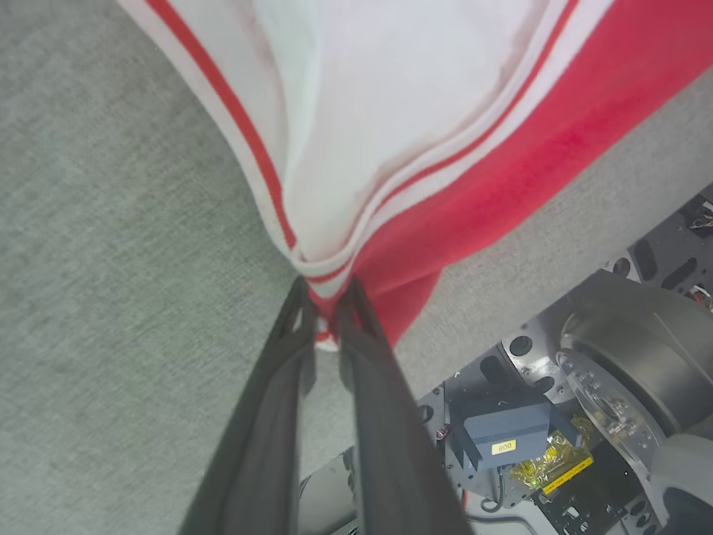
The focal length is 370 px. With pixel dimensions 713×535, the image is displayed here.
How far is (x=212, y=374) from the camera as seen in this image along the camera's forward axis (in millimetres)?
122

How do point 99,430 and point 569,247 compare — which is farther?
point 569,247

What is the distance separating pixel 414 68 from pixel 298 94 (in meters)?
0.030

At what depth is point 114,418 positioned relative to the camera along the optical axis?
0.118 metres

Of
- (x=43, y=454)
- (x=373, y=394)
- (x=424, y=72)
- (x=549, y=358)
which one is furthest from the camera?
(x=549, y=358)

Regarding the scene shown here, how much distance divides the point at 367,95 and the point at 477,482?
0.537 metres

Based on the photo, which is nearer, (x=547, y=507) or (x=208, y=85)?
(x=208, y=85)

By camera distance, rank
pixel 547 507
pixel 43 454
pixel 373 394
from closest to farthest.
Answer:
pixel 373 394, pixel 43 454, pixel 547 507

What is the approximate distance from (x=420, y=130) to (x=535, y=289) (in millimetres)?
91

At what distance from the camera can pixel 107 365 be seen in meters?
0.110

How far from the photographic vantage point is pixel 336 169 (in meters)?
0.095

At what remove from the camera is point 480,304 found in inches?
5.78

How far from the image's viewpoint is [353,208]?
0.323 feet

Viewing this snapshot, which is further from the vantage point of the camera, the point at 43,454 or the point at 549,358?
the point at 549,358

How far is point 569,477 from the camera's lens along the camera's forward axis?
20.37 inches

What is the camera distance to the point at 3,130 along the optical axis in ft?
0.258

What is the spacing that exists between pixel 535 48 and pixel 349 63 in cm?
5.3

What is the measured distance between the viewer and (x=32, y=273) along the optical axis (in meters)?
0.093

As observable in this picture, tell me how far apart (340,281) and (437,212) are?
0.122ft

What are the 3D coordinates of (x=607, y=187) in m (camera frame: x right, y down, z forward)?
(0.094, -0.030, 0.136)

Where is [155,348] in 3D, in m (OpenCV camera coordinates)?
(-0.063, 0.025, 0.112)

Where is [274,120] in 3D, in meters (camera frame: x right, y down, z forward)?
(-0.020, -0.036, 0.088)

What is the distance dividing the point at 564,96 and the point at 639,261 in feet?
1.407
